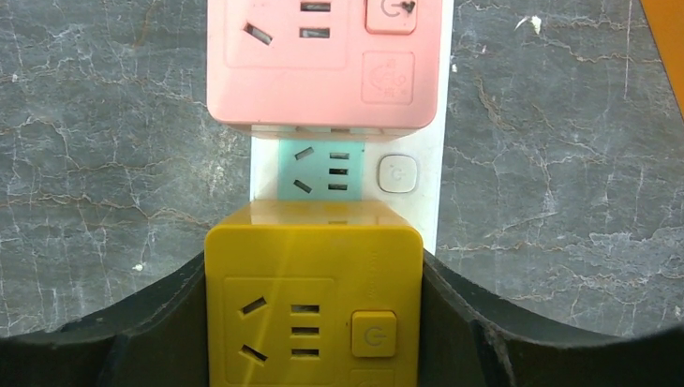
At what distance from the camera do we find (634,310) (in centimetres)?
20.8

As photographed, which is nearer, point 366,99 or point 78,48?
point 366,99

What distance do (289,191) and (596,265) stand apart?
0.512ft

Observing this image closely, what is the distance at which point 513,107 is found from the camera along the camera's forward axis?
0.642 ft

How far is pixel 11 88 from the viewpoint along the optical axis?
0.183 m

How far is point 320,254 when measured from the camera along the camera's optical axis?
0.351ft

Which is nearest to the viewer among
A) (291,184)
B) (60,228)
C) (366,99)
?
(366,99)

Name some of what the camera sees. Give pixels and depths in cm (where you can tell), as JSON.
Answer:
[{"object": "yellow cube plug", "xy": [314, 328], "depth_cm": 10.9}, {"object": "white power strip", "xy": [413, 212]}, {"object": "pink cube", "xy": [319, 52], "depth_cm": 10.4}]

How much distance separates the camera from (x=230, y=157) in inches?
7.53

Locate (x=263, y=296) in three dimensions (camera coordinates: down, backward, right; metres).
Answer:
(0.028, -0.107, -0.021)

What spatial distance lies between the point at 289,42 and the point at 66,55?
143 millimetres

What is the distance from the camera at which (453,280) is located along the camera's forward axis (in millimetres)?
104

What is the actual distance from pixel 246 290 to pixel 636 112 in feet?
0.654

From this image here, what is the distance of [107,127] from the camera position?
187 mm

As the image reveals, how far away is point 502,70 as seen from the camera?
0.194m

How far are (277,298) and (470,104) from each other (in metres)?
0.136

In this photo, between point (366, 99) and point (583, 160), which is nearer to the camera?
point (366, 99)

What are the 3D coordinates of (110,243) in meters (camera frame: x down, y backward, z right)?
(0.025, -0.192, -0.114)
